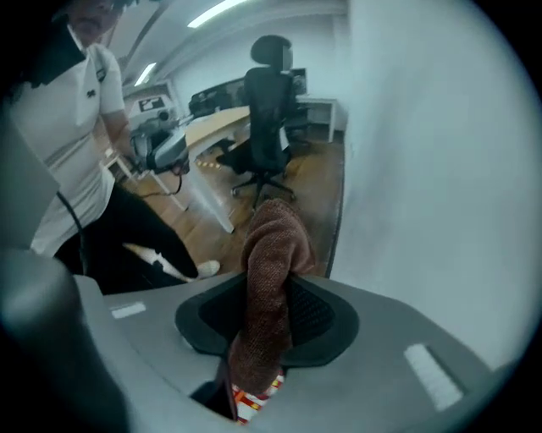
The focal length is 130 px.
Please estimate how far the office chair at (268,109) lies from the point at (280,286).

81.2 cm

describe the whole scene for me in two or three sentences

it's an office-like room with a wooden floor, pale walls, desks and a black high-backed chair. someone in a white top and dark trousers stands on the left near some dark equipment. up close, a brown fuzzy cloth is held between the dark pads of a gripper.

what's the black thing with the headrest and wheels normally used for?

sitting at a desk

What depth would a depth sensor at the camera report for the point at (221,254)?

93.5 cm

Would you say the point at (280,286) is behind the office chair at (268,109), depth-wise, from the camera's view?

no

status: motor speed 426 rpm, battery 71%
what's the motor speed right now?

the motor speed is 426 rpm.

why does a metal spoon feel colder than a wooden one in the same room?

metal conducts heat away from your hand faster than wood does.

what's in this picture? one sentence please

a fisheye view of an office where a gripper is holding a brown cloth, with a person in a white shirt standing off to the left.

